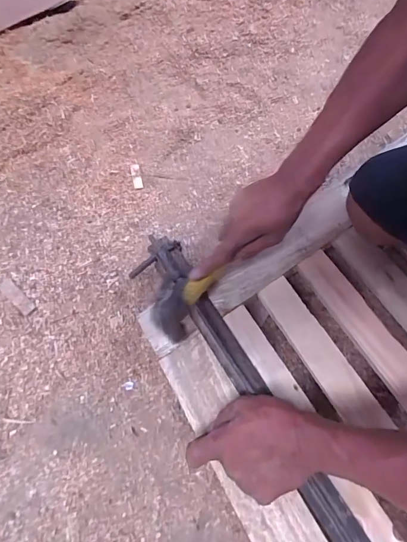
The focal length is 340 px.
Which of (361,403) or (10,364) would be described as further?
(10,364)

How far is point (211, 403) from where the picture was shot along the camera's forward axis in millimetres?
495

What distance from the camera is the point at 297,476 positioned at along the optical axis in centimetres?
40.7

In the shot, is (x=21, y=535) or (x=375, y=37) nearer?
(x=375, y=37)

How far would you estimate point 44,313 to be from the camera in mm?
609

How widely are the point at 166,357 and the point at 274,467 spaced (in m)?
0.20

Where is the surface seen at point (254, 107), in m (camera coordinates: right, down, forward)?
(0.107, -0.349, 0.648)

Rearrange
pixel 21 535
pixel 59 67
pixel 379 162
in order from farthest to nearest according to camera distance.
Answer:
pixel 59 67 → pixel 21 535 → pixel 379 162

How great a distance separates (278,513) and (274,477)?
0.09m

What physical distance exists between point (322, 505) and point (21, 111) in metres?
0.80

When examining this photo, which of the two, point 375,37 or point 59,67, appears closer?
point 375,37

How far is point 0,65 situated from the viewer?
634mm

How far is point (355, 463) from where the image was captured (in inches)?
13.52

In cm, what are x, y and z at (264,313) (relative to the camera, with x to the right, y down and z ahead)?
(10.3, 6.0, 58.3)

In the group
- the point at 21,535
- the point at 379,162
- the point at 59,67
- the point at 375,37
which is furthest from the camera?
the point at 59,67

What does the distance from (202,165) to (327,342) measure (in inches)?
15.30

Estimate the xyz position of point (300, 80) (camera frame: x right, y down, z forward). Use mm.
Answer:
(210, -421, 660)

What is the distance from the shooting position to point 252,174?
637 mm

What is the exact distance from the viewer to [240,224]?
429 mm

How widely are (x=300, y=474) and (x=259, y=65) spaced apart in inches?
27.84

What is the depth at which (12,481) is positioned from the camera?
0.58 meters

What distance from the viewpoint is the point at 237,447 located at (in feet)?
1.32

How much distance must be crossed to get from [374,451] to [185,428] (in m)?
0.33
